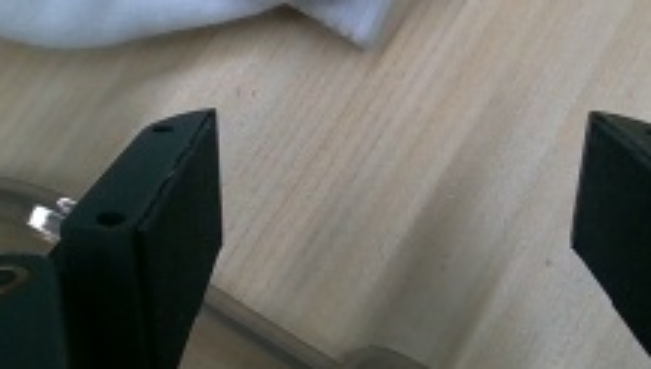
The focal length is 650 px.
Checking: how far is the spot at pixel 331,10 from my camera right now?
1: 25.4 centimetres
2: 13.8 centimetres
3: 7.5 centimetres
2
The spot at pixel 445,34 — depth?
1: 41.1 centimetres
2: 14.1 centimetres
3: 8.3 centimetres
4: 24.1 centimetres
2
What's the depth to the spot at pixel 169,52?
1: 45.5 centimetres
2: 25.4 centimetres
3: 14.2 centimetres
3
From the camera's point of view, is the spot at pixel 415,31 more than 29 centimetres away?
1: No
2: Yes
1
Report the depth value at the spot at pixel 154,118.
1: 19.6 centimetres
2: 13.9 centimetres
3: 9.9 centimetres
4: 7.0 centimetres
2
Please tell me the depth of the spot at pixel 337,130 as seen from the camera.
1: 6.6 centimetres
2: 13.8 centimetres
2
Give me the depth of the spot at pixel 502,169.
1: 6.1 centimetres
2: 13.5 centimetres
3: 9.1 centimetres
2
